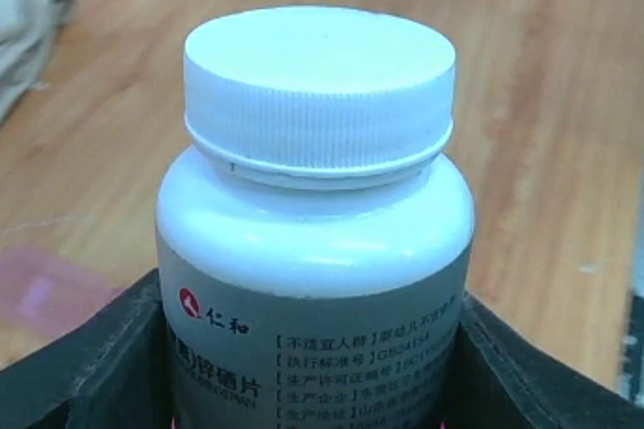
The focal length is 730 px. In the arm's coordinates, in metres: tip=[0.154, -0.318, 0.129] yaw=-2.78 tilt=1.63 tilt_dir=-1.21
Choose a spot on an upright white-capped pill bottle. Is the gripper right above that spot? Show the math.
Upright white-capped pill bottle: at (315, 293)
Spot straight below the gripper: (313, 296)
Error right in the image ≈ -0.003 m
Error up in the image ≈ -0.032 m
Image right, in the arm's axes = (cos(yaw), sin(yaw)) = (cos(-2.78), sin(-2.78)) = (-0.935, -0.354)
Image up, in the arm's axes = (-sin(yaw), cos(yaw)) = (0.354, -0.935)
Move = error right * image right + error up * image up = -0.003 * (-0.935, -0.354) + (-0.032) * (0.354, -0.935) = (-0.009, 0.031) m
Goal = tip + move = (0.154, -0.318) + (-0.009, 0.031) = (0.145, -0.287) m
Distance to move = sqrt((-0.009)^2 + 0.031^2) = 0.032 m
Lined up (within 0.02 m)? 0.032 >= 0.02, so no
